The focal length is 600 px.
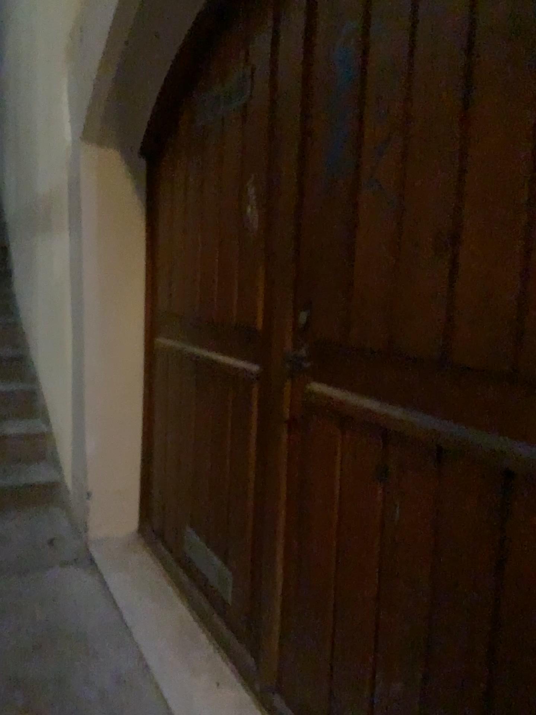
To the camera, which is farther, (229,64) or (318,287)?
(229,64)

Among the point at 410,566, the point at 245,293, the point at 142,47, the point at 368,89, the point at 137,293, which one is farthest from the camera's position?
the point at 137,293

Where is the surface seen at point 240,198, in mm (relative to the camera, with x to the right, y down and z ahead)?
(-80, -453, 1799)

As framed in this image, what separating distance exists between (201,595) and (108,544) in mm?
694

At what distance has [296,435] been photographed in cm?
152

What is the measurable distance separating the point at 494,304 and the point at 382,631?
714 millimetres

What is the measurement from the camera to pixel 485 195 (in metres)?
0.99

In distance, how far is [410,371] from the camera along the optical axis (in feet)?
3.83

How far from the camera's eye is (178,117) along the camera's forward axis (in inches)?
88.2

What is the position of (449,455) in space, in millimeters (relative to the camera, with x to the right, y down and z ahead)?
(322, 186, 1060)

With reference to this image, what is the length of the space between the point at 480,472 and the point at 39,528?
7.75 ft

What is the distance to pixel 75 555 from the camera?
2547 mm

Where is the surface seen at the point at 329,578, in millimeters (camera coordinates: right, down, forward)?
(146, 532, 1398)

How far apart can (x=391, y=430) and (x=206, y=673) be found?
111 cm

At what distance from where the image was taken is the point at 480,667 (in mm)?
1018

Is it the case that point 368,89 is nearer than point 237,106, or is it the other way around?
point 368,89

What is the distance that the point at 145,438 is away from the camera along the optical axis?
2691mm

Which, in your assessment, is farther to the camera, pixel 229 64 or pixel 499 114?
pixel 229 64

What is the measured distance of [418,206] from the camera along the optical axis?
1.13 metres

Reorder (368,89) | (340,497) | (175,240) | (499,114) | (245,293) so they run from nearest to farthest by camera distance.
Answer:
(499,114)
(368,89)
(340,497)
(245,293)
(175,240)

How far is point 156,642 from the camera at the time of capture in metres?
1.96

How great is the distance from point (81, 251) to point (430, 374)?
6.15ft

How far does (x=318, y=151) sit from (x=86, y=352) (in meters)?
1.49
